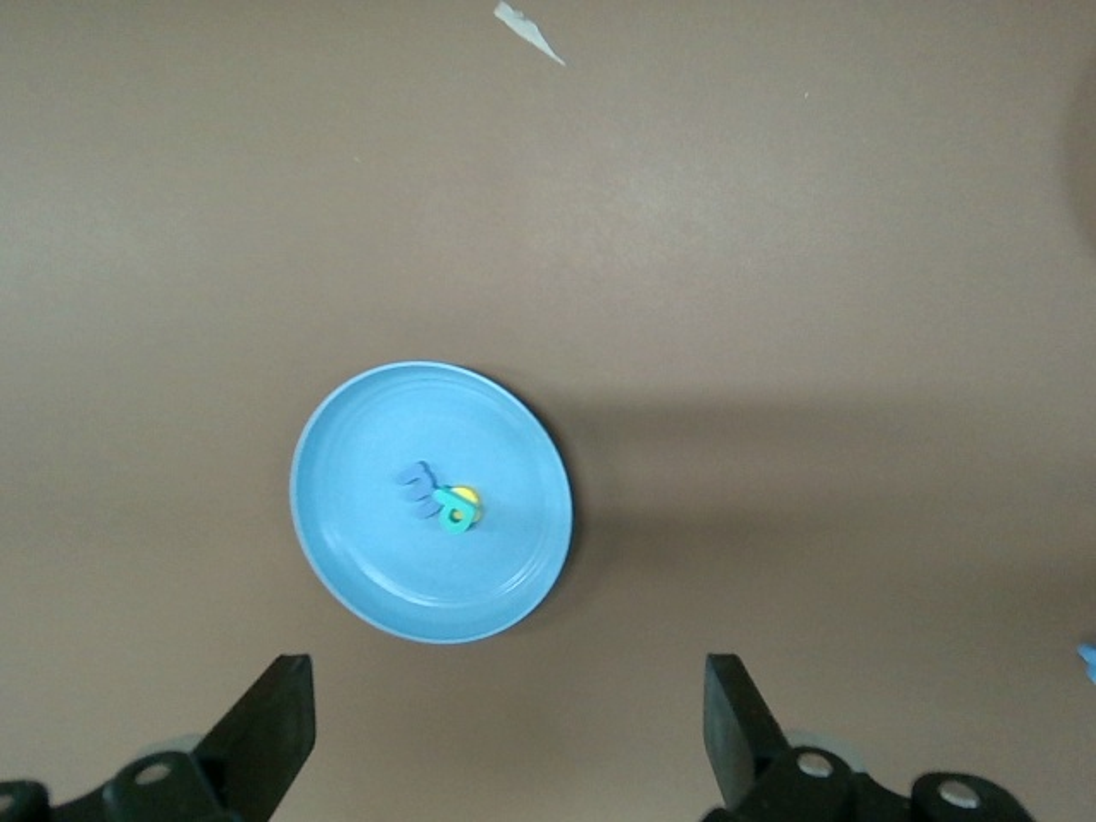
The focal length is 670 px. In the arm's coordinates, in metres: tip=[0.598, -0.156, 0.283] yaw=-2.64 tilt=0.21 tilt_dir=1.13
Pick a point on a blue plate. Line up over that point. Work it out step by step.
Blue plate: pixel (351, 548)
Spot straight below the gripper: (610, 423)
Gap right in the image ≈ -0.182 m
Gap up in the image ≈ -0.092 m
Image right, in the arm's axes = (cos(yaw), sin(yaw)) = (cos(-2.64), sin(-2.64)) = (-0.877, -0.481)
Image up, in the arm's axes = (-sin(yaw), cos(yaw)) = (0.481, -0.877)
Move = gap right × image right + gap up × image up = -0.182 × (-0.877, -0.481) + (-0.092) × (0.481, -0.877) = (0.115, 0.168) m
Target = tip + move = (0.598, -0.156) + (0.115, 0.168) = (0.713, 0.012) m
Distance to move = √(0.115² + 0.168²) = 0.204 m
Lined up before moving (within 0.02 m)? 0.204 ≥ 0.02, so no
